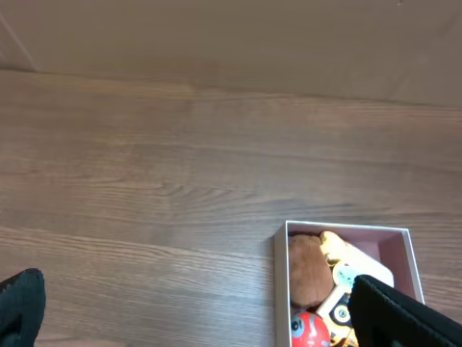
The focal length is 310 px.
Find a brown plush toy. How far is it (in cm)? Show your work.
Location: (310, 271)
Opposite edges: (310, 236), (311, 305)
Size in pixels = sqrt((311 - 310)^2 + (305 - 236)^2) = 69 px
True size ≈ 10.4 cm
Distance from the camera = focal length * true size / size in pixels = 310 * 10.4 / 69 = 46.7 cm
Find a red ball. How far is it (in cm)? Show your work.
Location: (317, 333)
Opposite edges: (291, 329), (327, 329)
Size in pixels = 327 - 291 = 36 px
True size ≈ 5.0 cm
Distance from the camera = focal length * true size / size in pixels = 310 * 5.0 / 36 = 43.1 cm
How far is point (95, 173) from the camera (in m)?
0.627
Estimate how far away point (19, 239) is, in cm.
56.9
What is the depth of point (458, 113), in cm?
69.4
